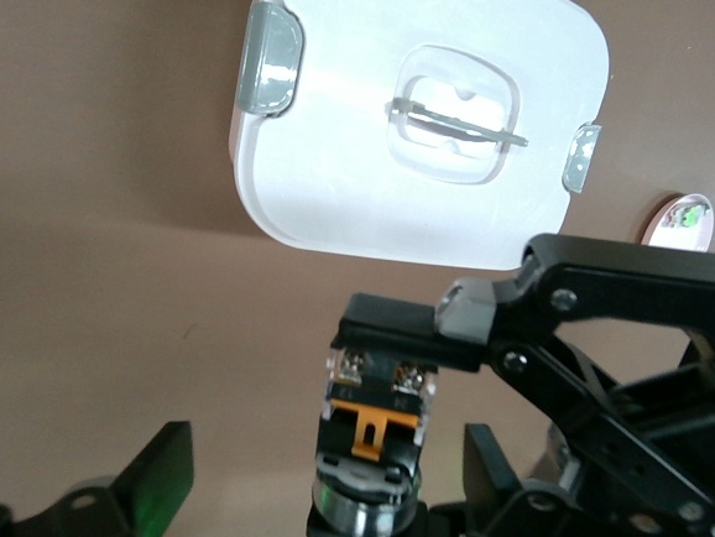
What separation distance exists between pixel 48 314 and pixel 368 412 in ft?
1.16

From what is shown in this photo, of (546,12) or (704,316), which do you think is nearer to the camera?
(704,316)

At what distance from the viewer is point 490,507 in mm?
123

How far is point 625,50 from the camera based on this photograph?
0.65 meters

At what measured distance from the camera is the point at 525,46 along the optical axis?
0.39 meters

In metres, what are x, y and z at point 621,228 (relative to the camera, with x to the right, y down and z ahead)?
(0.423, -0.064, 0.765)

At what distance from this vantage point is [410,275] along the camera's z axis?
23.44 inches

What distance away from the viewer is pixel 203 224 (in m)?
0.46

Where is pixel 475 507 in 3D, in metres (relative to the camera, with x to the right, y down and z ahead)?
(0.034, 0.068, 0.136)

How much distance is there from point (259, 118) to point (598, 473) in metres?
0.27

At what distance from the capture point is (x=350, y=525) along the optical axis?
221 millimetres

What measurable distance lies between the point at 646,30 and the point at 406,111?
1.679ft

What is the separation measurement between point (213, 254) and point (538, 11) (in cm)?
35.8

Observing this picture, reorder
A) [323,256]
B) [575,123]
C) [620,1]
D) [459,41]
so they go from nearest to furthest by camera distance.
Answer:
[459,41], [575,123], [323,256], [620,1]

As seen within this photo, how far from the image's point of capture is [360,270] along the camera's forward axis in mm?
561

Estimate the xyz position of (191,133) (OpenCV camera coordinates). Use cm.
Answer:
(-15.1, -12.3, 43.3)

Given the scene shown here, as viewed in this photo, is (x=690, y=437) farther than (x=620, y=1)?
No

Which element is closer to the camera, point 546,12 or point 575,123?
point 546,12

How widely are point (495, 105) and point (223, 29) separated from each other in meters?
0.24

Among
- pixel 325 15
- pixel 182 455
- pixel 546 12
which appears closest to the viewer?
pixel 182 455

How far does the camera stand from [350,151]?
34.3 centimetres

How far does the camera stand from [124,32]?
387mm

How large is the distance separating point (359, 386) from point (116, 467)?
417 millimetres
